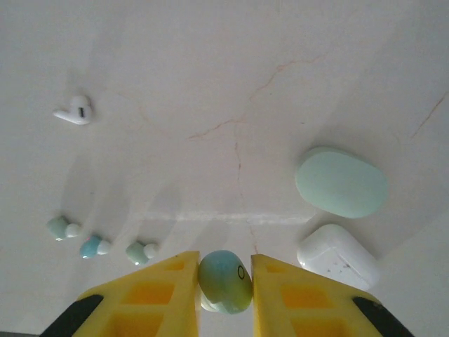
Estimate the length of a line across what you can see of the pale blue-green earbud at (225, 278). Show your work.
True span ≈ 1.9 cm
Edges: (225, 250), (225, 313)
Apparent span = 313 − 250 = 63 px
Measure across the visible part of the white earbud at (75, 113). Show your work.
True span ≈ 1.9 cm
Edges: (69, 104), (84, 124)
Apparent span = √((84 − 69)² + (124 − 104)²) = 25 px
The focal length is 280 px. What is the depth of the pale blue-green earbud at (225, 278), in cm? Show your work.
Depth = focal length × true span ÷ apparent span = 280 × 1.9 ÷ 63 = 8.4 cm
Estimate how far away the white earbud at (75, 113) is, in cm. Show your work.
Depth = focal length × true span ÷ apparent span = 280 × 1.9 ÷ 25 = 21.3 cm
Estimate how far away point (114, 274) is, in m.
0.263
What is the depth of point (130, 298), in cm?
6.6
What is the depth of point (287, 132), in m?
0.200
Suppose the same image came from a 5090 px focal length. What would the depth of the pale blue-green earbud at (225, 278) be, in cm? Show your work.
Depth = focal length × true span ÷ apparent span = 5090 × 1.9 ÷ 63 = 153.5 cm
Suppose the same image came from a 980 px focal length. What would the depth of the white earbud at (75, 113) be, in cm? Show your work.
Depth = focal length × true span ÷ apparent span = 980 × 1.9 ÷ 25 = 74.5 cm
